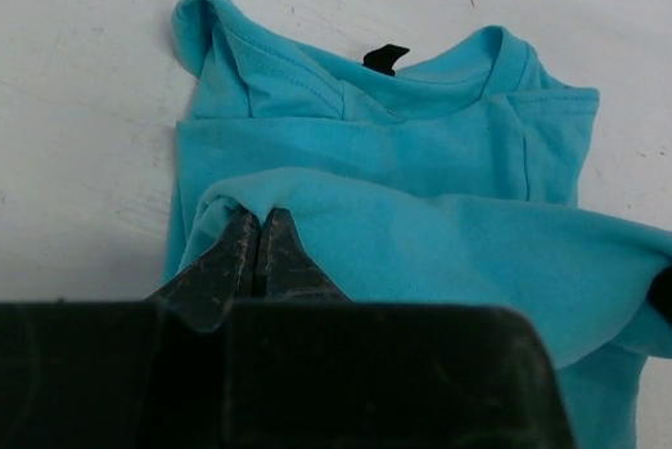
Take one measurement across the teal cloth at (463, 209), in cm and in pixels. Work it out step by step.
Physical span ≈ 18.9 cm
Edges: (197, 90), (646, 292)
Apparent span = √((646 - 197)² + (292 - 90)²) = 492 px
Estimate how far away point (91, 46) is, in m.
0.227
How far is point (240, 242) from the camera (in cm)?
11.2
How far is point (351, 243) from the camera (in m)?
0.156
